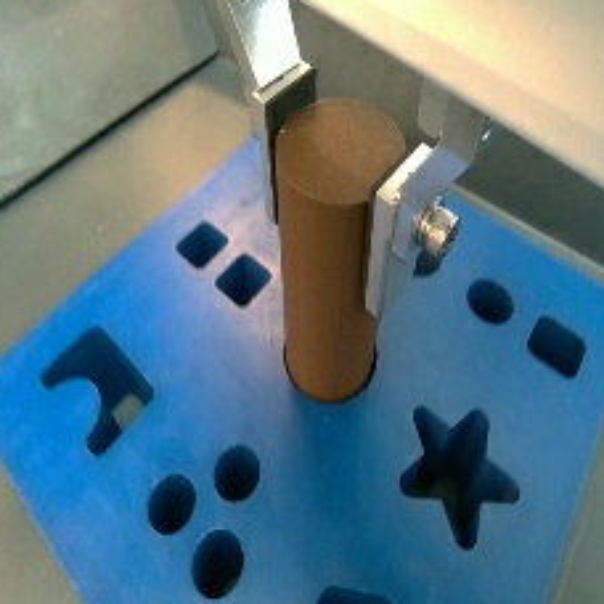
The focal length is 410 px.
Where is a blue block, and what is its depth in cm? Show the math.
Pixel: (154, 427)
Opposite edges: (7, 357), (576, 504)
Apparent size = √((576 − 7)² + (504 − 357)²) = 588 px
Physical size ≈ 25.4 cm
Depth = focal length × physical size ÷ apparent size = 410 × 25.4 ÷ 588 = 17.7 cm
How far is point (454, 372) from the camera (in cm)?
18.7
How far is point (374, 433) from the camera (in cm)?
17.4
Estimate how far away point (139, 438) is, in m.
0.175
